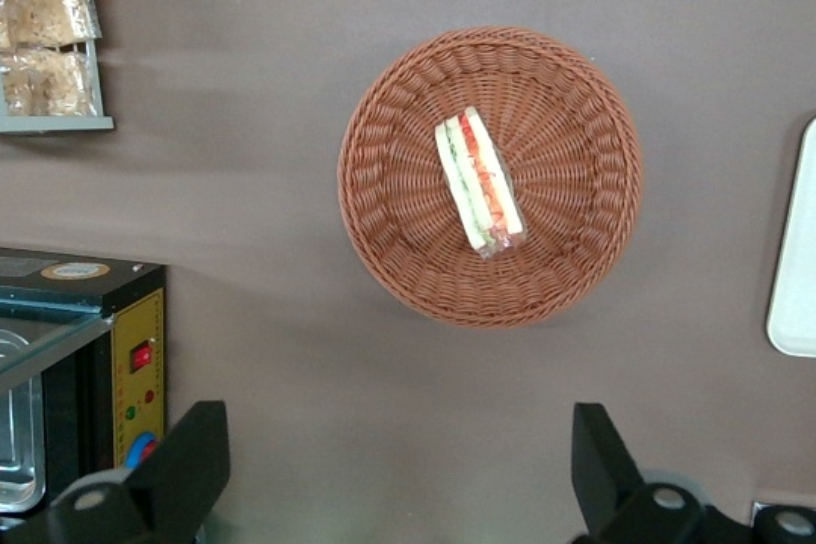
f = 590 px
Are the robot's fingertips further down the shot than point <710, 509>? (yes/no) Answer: No
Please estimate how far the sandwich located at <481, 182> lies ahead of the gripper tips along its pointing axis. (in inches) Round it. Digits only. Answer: 15
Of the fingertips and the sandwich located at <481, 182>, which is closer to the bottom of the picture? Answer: The fingertips
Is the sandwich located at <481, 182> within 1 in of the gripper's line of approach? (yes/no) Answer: No
